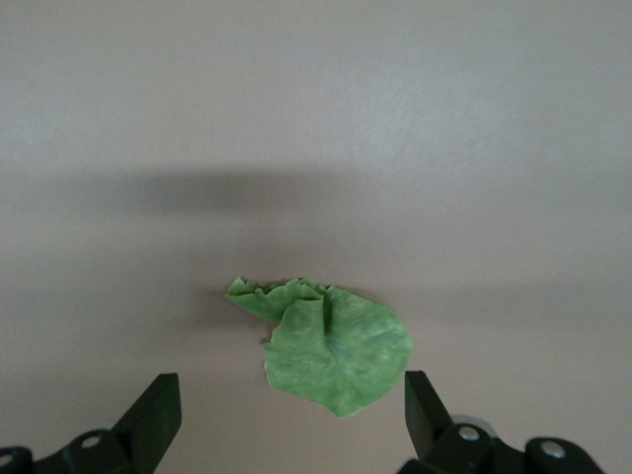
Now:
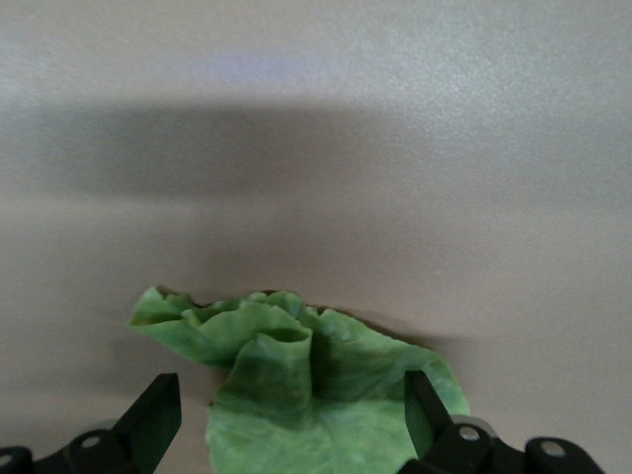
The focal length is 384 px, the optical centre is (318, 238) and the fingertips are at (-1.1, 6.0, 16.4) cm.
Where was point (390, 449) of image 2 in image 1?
[368, 366]
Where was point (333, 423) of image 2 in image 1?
[336, 351]
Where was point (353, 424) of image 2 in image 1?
[347, 352]
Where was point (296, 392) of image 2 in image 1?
[316, 332]
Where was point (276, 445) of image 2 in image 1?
[305, 366]
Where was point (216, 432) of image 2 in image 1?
[270, 361]
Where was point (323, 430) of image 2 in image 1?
[330, 354]
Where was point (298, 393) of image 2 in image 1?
[316, 333]
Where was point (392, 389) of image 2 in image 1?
[368, 331]
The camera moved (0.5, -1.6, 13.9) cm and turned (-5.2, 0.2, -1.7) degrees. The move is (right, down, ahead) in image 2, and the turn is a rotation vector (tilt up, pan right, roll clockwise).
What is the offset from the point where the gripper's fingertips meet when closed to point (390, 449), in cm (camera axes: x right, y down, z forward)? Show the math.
In image 1: (368, 366)
Lens distortion: small
Without the rotation = (368, 366) rotated by (5.2, -0.2, 1.7) degrees = (362, 330)
Disparity in y = 330 - 449 = -119 px
Pixels from centre = 330 - 238 = 92 px
Depth = (focal length * move down - pixels from centre * move ahead) / disparity = (384 * (-1.6) - 92 * 13.9) / (-119) = (-614.4 - 1278.8) / (-119) = -1893.2 / (-119) = 15.9 cm
Right of the camera: about 3.0 cm
Down from the camera: about 8.9 cm
Offset = (right, down, depth) - fingertips = (3.0, 8.9, 15.9) - (-1.1, 6.0, 16.4) = (4.1, 2.9, -0.5) cm
If I closed now, would that point be between the fingertips? no
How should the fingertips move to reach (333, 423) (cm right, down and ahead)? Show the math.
In image 1: (336, 351)
Lens distortion: small
Without the rotation = (336, 351) rotated by (5.2, -0.2, 1.7) degrees = (331, 314)
Disparity in y = 314 - 423 = -109 px
Pixels from centre = 314 - 238 = 76 px
Depth = (focal length * move down - pixels from centre * move ahead) / disparity = (384 * (-1.6) - 76 * 13.9) / (-109) = (-614.4 - 1056.4) / (-109) = -1670.8 / (-109) = 15.3 cm
Right of the camera = (x - centre x) * depth / focal length = (333 - 318) * 15.3 / 384 = 0.6 cm
Down from the camera = (y - centre y) * depth / focal length = (423 - 238) * 15.3 / 384 = 7.4 cm
Offset = (right, down, depth) - fingertips = (0.6, 7.4, 15.3) - (-1.1, 6.0, 16.4) = (1.7, 1.4, -1.1) cm
If I closed now, would that point be between the fingertips? maybe
